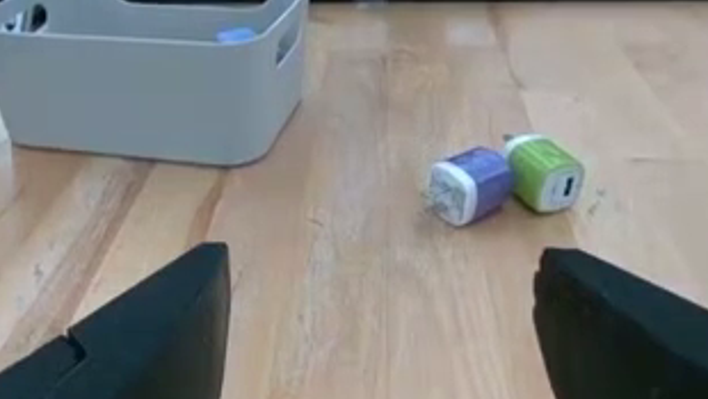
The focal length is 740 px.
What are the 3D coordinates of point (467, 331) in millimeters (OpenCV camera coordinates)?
(48, 56, 327)

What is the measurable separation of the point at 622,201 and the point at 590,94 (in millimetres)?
154

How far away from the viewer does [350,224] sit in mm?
398

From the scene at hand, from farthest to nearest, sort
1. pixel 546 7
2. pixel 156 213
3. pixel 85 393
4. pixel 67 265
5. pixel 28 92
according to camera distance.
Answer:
pixel 546 7 > pixel 28 92 > pixel 156 213 > pixel 67 265 > pixel 85 393

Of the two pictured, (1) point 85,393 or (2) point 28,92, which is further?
(2) point 28,92

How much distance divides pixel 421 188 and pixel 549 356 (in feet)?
1.08

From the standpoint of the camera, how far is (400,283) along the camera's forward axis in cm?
35.6

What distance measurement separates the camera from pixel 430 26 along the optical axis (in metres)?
0.69

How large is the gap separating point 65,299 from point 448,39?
42.3 cm

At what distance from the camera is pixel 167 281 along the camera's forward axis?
0.296 feet

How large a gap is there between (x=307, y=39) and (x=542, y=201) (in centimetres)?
32.8

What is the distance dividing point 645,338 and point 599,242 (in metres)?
0.32

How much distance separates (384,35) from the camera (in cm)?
66.6

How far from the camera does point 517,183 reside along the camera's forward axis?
0.40 metres

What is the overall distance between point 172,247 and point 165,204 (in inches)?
1.71

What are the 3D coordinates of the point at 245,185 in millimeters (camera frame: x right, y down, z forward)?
(-64, -8, 433)

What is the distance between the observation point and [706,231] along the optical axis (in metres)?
0.39

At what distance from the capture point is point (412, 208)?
0.41 metres

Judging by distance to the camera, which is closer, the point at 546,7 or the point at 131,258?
the point at 131,258

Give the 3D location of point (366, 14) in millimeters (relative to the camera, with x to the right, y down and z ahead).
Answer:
(11, -183, 723)

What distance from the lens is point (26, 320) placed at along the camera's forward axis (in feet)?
1.08

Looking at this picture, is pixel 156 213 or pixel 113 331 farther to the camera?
pixel 156 213

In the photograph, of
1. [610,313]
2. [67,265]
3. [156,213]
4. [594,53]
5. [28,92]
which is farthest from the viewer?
[594,53]
